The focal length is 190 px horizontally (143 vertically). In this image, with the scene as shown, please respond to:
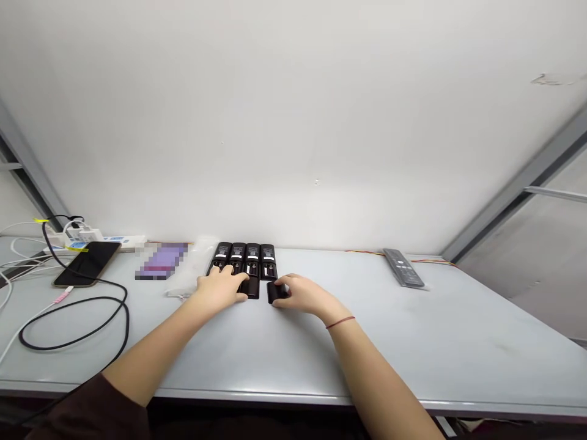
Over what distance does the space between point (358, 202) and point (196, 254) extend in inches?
19.51

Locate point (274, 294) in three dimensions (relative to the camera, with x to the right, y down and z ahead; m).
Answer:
(-0.042, 0.208, 0.407)

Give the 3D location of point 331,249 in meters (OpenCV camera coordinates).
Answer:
(0.110, 0.121, 0.646)

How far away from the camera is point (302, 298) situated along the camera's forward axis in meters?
0.33

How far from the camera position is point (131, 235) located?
1.556ft

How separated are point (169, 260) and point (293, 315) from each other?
1.082 feet

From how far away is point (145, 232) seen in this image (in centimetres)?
48.0

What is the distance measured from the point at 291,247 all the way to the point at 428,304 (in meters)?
0.34

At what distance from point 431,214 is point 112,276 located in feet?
2.83

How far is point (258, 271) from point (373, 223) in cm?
39.3

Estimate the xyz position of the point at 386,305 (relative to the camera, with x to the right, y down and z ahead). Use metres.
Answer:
(0.195, 0.251, 0.486)

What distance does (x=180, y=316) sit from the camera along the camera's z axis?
0.24 meters

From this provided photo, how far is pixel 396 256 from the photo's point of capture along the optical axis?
0.63 metres

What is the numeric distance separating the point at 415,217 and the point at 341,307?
1.514ft

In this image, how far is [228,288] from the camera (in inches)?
12.03

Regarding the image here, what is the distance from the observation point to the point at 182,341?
0.749ft

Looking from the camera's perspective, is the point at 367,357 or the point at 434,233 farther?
the point at 434,233

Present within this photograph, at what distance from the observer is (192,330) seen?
23.7 centimetres

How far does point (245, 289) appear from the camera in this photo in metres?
0.41
